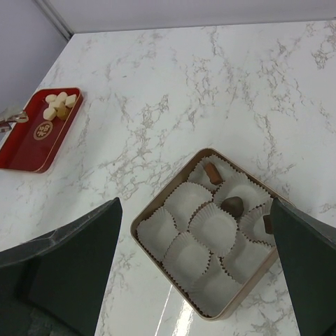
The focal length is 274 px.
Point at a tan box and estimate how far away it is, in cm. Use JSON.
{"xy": [138, 227], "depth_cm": 42.4}
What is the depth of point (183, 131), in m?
0.540
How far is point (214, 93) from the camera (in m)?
0.561
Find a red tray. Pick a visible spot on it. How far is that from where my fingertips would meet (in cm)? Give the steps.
Where the fingertips would meet: pixel (194, 206), depth ≈ 14.9 cm
Red tray: pixel (17, 150), depth ≈ 66.4 cm
Ahead = object depth - fingertip depth = 66.4 - 14.9 = 51.5 cm
Right of the fingertips ≈ -44.1 cm
Down from the fingertips ≈ -6.6 cm
Distance = sqrt(ahead^2 + right^2 + down^2) = sqrt(51.5^2 + (-44.1)^2 + (-6.6)^2) = 68.1 cm
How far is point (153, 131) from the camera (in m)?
0.563
